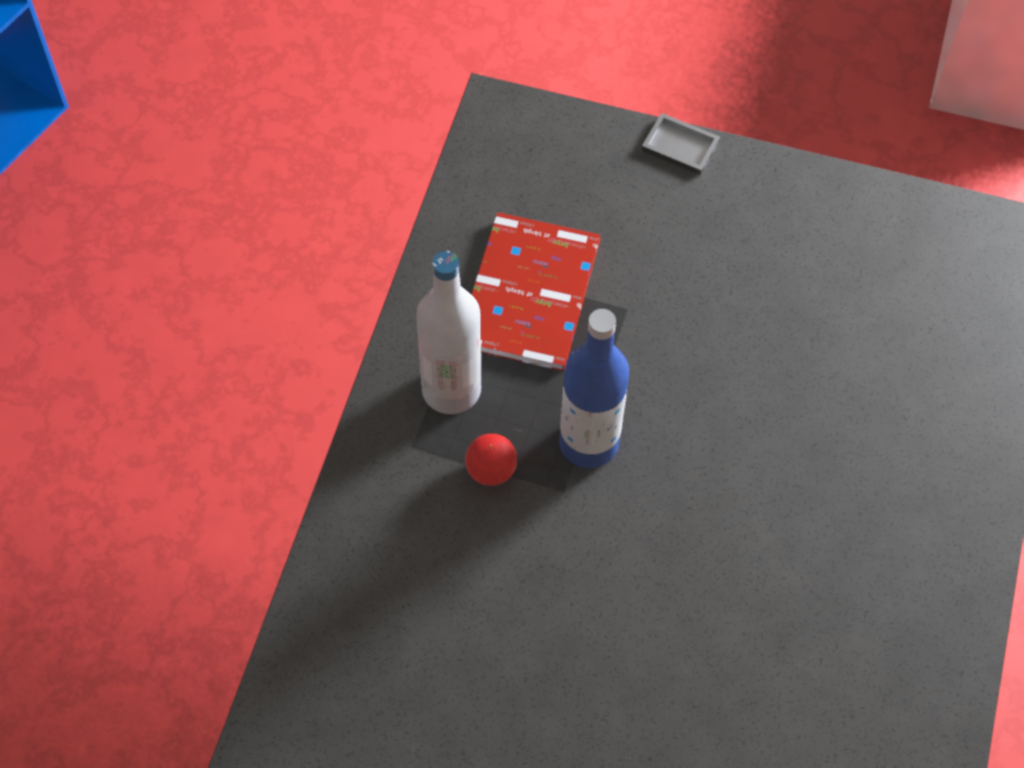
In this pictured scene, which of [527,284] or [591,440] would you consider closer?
[591,440]

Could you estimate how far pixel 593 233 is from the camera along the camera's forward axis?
2.31 meters

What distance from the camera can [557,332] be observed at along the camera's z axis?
2.24 metres

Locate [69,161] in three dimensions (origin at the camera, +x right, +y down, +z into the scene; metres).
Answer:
(-0.811, -0.408, 3.136)

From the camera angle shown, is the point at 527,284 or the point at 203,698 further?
the point at 203,698

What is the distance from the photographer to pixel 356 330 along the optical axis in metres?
2.97

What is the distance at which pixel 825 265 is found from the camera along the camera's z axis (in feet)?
7.58

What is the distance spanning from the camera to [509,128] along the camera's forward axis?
2415mm

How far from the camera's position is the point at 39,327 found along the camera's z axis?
2967mm

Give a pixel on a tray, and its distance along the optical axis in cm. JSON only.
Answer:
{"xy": [681, 144], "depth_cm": 240.1}

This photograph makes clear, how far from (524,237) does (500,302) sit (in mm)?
107

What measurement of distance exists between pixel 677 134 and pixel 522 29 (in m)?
0.97

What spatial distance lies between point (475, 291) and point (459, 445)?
0.22 m

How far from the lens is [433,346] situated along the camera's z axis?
2.05 metres

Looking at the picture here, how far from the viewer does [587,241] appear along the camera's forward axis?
90.75 inches

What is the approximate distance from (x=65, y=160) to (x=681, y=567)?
1592 millimetres

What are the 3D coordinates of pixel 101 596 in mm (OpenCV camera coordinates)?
(-655, 339, 2731)

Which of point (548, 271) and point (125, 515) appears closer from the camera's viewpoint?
point (548, 271)
